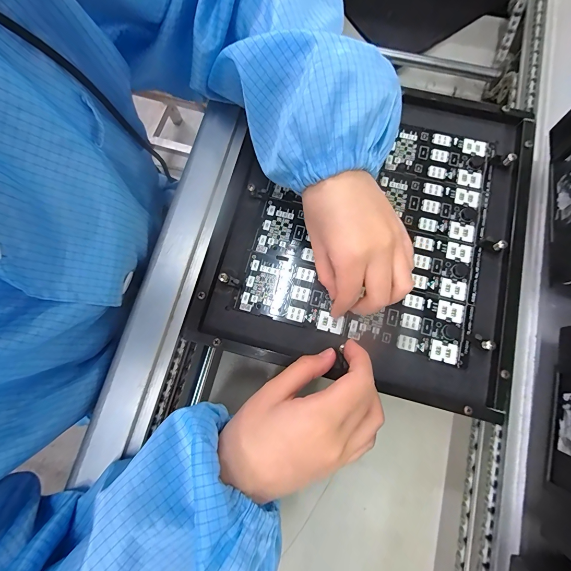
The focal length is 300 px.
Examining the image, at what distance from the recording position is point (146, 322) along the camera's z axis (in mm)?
271

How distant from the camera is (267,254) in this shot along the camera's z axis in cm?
27.9

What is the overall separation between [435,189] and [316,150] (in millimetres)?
153

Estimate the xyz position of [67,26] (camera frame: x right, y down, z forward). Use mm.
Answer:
(-135, -160, 184)

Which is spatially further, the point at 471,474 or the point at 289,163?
the point at 471,474

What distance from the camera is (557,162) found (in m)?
0.244

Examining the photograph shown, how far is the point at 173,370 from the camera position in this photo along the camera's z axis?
0.261 meters

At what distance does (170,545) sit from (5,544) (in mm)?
120

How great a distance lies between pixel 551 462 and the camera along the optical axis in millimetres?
199

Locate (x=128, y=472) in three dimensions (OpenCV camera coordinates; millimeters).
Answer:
(-92, 109, 175)

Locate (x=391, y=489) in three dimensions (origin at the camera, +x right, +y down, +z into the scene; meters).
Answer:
(0.117, 0.225, 0.331)

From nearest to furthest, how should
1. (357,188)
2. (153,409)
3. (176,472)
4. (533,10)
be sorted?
1. (176,472)
2. (357,188)
3. (153,409)
4. (533,10)

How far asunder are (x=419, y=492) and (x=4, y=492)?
376 millimetres

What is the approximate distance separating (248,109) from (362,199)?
0.360 feet

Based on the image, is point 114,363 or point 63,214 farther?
point 114,363

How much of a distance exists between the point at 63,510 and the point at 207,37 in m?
0.364

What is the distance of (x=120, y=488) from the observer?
0.170m

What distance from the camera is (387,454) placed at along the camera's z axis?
0.333 meters

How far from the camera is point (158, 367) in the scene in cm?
25.6

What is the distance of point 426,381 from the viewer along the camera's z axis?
24.8cm

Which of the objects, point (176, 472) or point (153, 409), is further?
point (153, 409)

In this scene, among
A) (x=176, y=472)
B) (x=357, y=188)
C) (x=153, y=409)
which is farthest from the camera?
(x=153, y=409)

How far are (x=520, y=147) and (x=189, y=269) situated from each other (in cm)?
33.8
